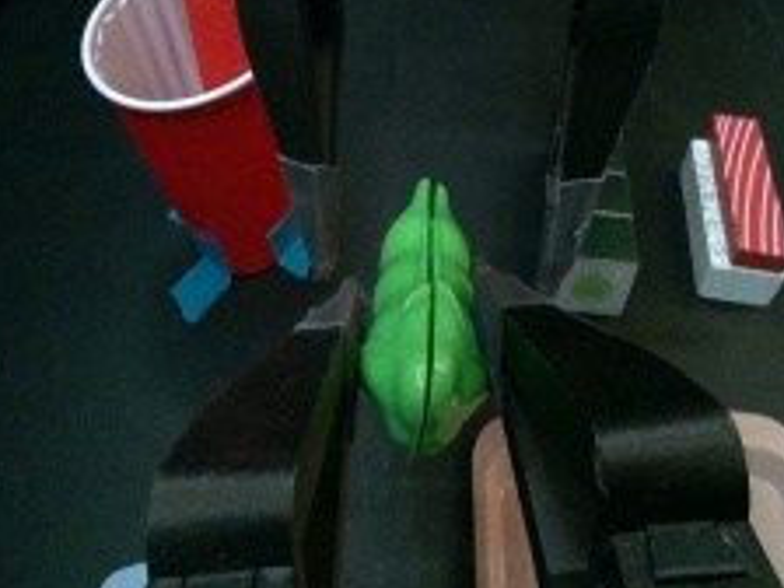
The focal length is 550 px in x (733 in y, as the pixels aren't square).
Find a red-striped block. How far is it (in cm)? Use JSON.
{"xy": [754, 211], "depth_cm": 33.3}
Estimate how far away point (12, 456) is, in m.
0.313
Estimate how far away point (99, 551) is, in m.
0.285
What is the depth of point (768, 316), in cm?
33.4
